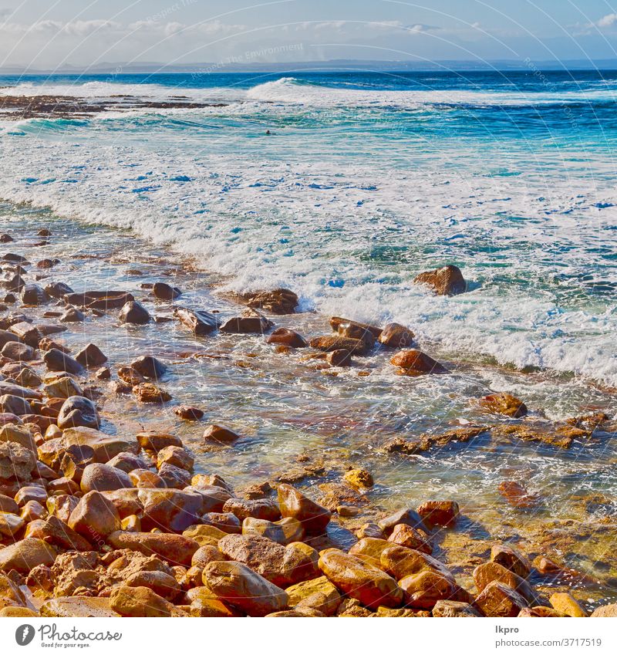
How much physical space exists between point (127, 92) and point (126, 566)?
6568cm

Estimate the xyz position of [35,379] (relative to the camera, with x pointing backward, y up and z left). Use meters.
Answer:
(-7.48, -0.58, 3.07)

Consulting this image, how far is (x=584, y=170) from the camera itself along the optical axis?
20.0m

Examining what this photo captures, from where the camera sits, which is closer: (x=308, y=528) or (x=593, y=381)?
(x=308, y=528)

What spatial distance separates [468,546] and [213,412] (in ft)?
10.2

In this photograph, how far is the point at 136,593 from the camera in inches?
147

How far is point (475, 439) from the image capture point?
636 cm

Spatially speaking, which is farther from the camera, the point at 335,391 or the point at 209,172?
the point at 209,172

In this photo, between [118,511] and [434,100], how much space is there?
3915cm

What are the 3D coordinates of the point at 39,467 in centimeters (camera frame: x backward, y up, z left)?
(-539, -114, 219)

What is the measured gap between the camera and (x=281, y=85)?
55.2 meters

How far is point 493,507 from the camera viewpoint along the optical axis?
17.4ft

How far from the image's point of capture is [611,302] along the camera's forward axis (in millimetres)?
9906

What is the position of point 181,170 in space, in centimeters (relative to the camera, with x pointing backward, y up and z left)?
(-2144, 509, 410)

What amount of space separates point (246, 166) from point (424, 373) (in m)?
15.4

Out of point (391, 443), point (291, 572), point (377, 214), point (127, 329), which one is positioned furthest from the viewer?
point (377, 214)

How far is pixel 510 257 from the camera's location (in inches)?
476

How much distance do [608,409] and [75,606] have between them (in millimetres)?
5535

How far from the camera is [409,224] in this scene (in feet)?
47.3

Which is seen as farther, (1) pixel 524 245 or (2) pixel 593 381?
(1) pixel 524 245

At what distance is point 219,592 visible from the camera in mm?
3895

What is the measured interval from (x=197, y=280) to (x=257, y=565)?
8.03 metres

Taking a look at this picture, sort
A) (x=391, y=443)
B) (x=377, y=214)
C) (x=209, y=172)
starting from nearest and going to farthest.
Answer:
(x=391, y=443), (x=377, y=214), (x=209, y=172)
